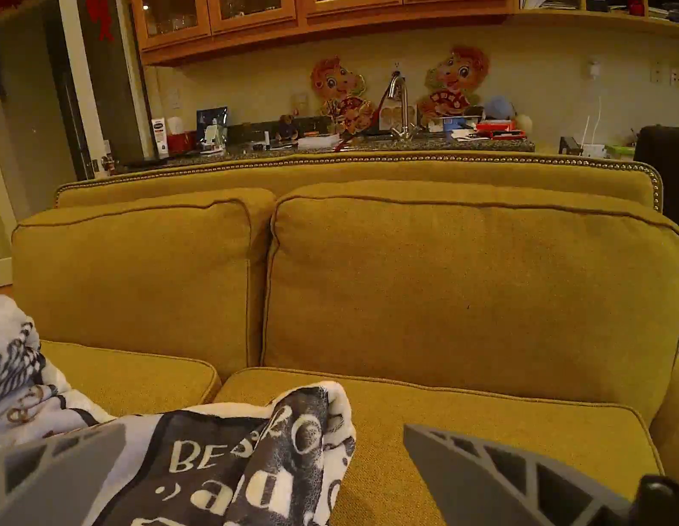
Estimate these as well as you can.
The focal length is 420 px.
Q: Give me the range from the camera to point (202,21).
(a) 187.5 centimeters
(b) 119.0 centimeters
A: a
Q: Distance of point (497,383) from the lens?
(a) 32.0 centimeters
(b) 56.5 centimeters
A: b
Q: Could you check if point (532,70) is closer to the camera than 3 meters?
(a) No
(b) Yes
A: b
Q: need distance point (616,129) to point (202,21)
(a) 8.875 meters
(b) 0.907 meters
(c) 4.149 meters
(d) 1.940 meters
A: d
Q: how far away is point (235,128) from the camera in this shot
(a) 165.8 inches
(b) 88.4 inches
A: b
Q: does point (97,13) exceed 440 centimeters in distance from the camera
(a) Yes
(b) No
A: b
